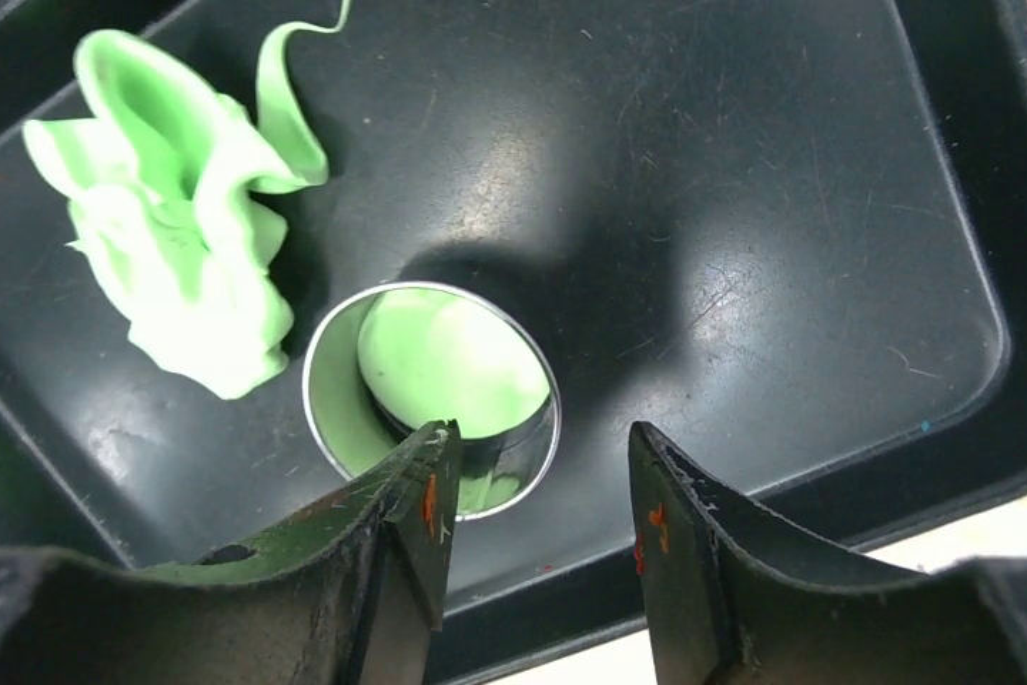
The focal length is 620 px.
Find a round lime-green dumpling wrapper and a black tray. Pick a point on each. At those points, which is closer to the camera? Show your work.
Round lime-green dumpling wrapper: pixel (448, 364), depth ~ 19.2 cm
Black tray: pixel (755, 184), depth ~ 17.1 cm
Depths: 17.1 < 19.2
Closer: black tray
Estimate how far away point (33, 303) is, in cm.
20.6
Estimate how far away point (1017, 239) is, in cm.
15.9
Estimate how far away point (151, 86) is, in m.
0.154
